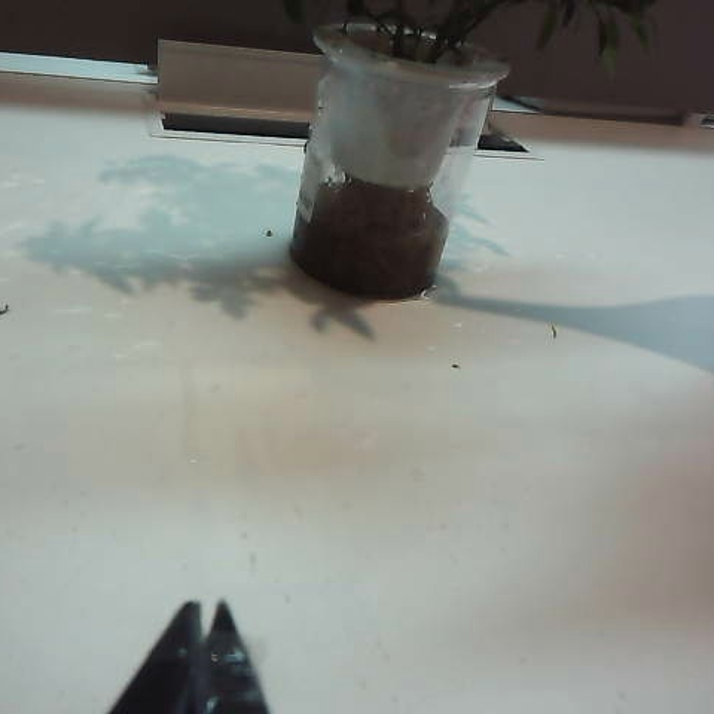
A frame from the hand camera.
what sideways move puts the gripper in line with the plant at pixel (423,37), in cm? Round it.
9 to the right
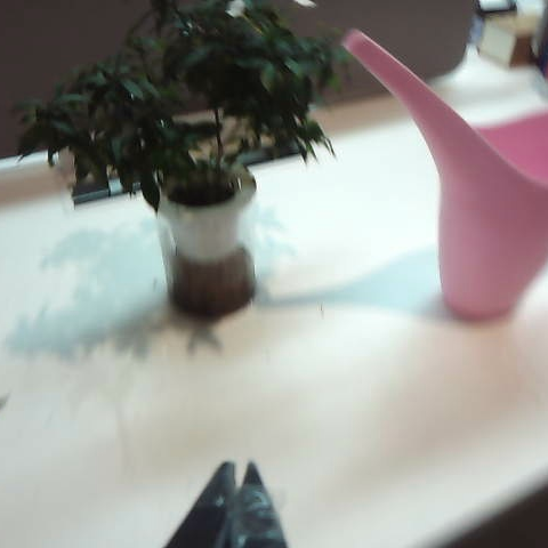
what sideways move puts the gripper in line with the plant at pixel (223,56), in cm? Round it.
4 to the left
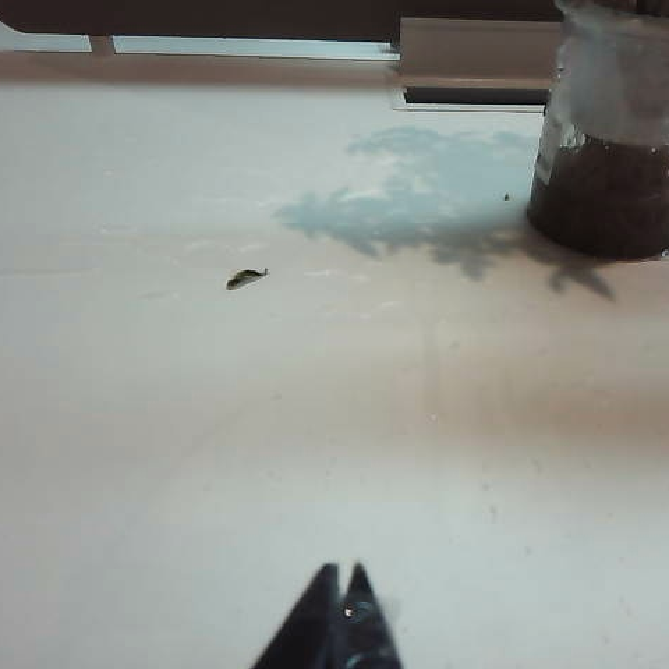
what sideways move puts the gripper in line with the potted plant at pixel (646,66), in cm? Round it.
13 to the right
